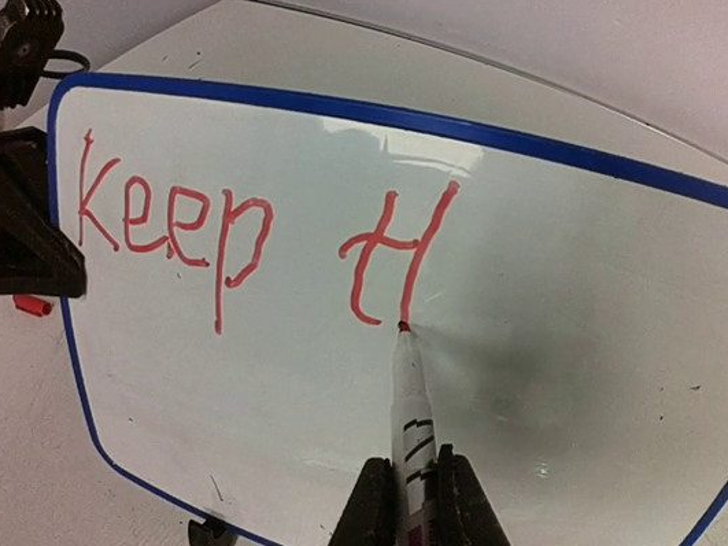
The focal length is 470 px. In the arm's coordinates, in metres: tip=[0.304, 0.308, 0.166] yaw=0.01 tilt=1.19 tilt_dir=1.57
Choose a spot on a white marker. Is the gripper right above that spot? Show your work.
White marker: at (410, 397)
Where the gripper would land: (424, 477)
Error right in the picture ~ -0.003 m
Error up in the picture ~ 0.022 m
Picture right, in the arm's axes = (cos(yaw), sin(yaw)) = (cos(0.01), sin(0.01)) = (1.000, 0.010)
Picture up, in the arm's axes = (-sin(yaw), cos(yaw)) = (-0.010, 1.000)
Move = error right * picture right + error up * picture up = -0.003 * (1.000, 0.010) + 0.022 * (-0.010, 1.000) = (-0.003, 0.022) m
Goal = tip + move = (0.304, 0.308) + (-0.003, 0.022) = (0.301, 0.330) m
Length of the move = sqrt((-0.003)**2 + 0.022**2) = 0.022 m
Lined up (within 0.02 m)? 0.022 >= 0.02, so no
